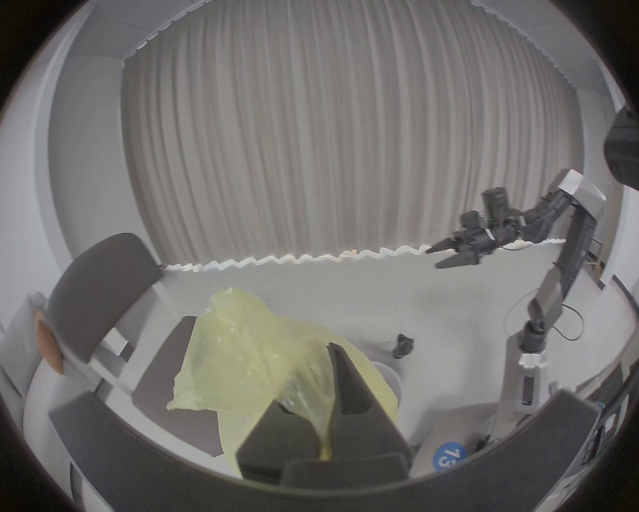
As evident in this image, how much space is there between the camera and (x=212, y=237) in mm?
1567

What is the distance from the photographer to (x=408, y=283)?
118.1 centimetres

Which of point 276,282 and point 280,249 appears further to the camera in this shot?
point 280,249

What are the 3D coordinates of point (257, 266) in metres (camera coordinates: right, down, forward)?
(-0.616, 0.095, 1.651)

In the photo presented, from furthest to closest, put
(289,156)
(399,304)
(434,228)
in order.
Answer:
(434,228) > (289,156) > (399,304)

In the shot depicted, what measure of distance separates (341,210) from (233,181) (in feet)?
3.145

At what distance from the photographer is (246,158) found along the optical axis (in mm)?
1234

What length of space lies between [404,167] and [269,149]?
3.511 ft

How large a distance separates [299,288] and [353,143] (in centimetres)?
117.1

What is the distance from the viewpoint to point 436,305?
3.138 feet

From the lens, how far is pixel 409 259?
1.437m

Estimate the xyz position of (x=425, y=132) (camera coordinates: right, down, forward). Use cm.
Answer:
(81.1, -94.9, 101.3)

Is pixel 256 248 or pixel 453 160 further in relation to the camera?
pixel 256 248

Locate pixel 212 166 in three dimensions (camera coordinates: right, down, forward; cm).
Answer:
(-92.5, -77.8, 123.6)

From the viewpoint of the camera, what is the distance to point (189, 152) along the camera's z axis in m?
1.160

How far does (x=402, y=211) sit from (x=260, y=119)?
1369 millimetres

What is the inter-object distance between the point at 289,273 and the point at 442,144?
167.2 centimetres

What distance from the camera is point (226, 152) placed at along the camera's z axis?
3.843 feet

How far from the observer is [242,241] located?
1592mm

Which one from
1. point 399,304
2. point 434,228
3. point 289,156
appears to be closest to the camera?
point 399,304

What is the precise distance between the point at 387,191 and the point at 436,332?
1076 millimetres

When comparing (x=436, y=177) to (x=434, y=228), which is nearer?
(x=436, y=177)

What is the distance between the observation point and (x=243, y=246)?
1.624 m
